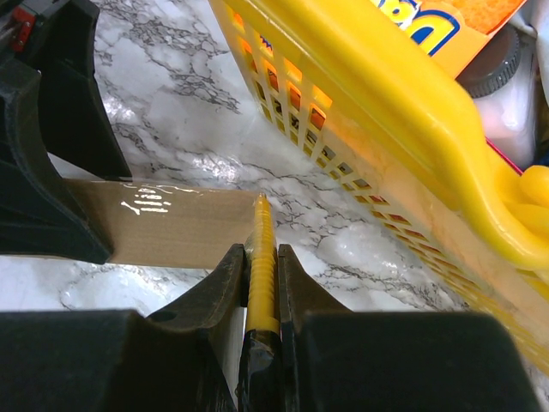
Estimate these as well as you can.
1. How far from the camera would you say the surface at (26, 60) is (metres)?
0.159 m
2. What's the difference between how far the surface at (281, 220) is and how far the surface at (495, 202) is from the camera (metres)?
0.241 m
3. From where this photo was taken, how far away is the surface at (76, 104) (metres)?
0.213 m
4. Give me the difference in range between the surface at (338, 217) and the surface at (375, 111), the first being farther. [metres]
0.237 m
5. Let me check the distance from the surface at (495, 202) to the surface at (26, 60). [metres]
0.199 m
